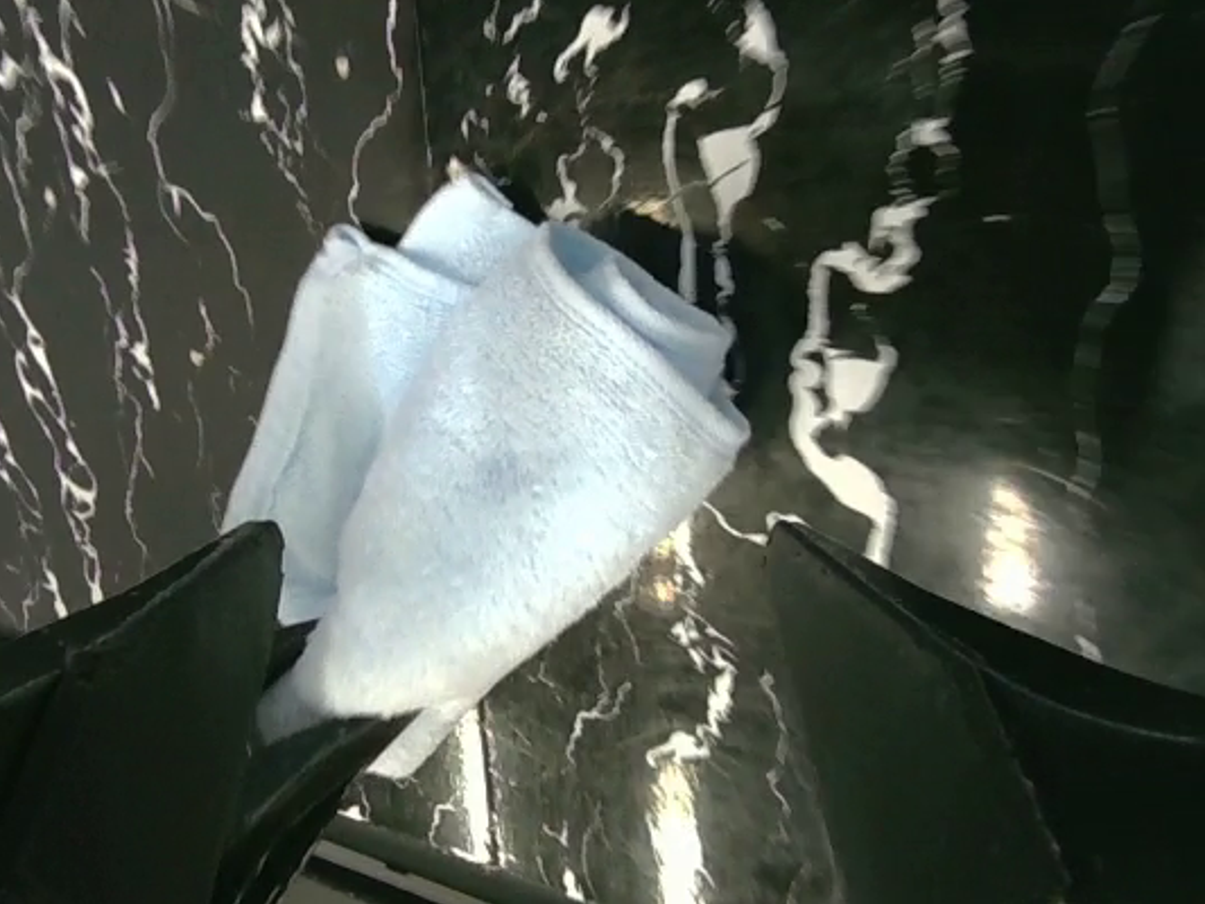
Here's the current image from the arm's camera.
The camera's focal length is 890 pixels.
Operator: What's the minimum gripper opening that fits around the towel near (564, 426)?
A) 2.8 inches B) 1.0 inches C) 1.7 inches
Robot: A) 2.8 inches
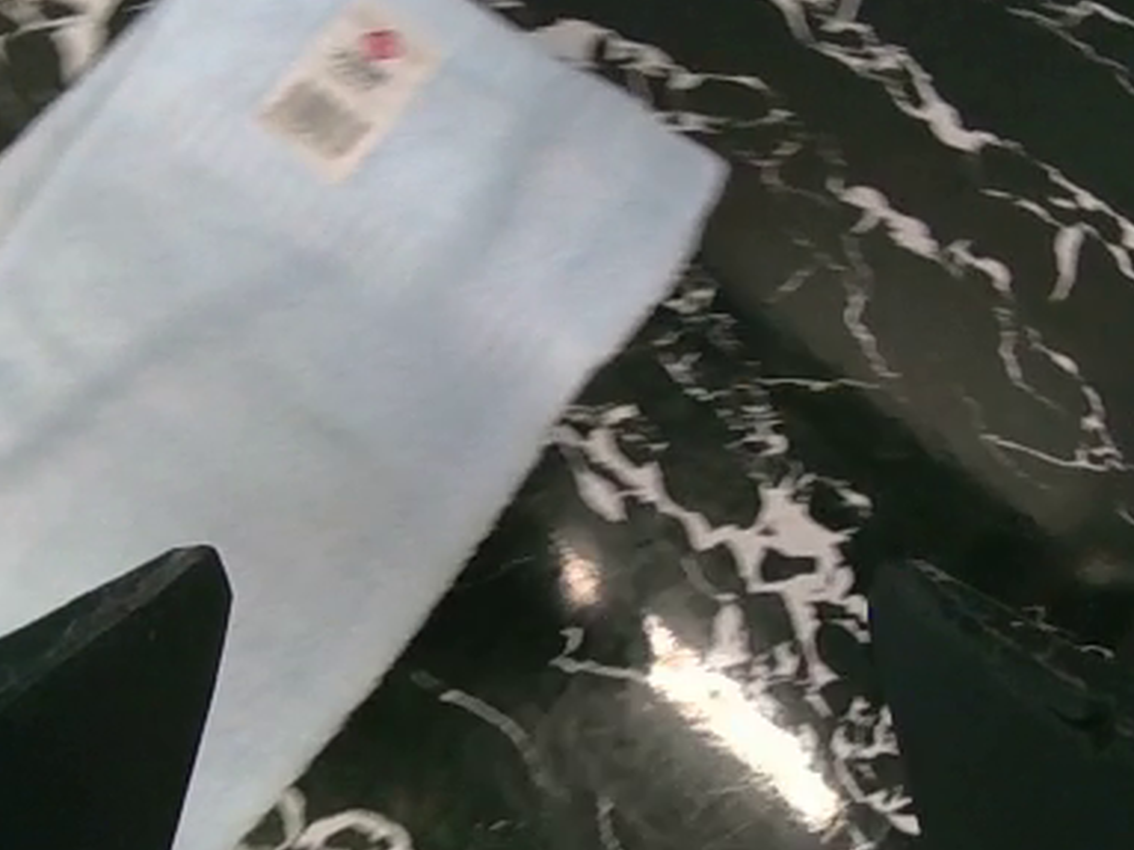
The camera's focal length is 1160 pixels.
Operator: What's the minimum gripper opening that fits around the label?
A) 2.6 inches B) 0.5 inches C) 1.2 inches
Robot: C) 1.2 inches
